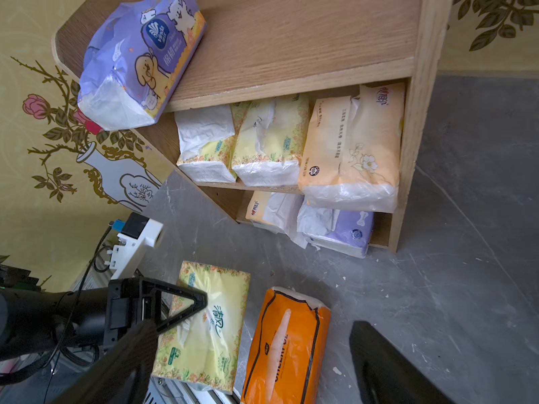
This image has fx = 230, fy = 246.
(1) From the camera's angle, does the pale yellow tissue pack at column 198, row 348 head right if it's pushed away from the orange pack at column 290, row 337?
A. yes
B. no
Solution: B.
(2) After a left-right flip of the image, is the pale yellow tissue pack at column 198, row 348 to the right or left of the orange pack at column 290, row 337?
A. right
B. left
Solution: A.
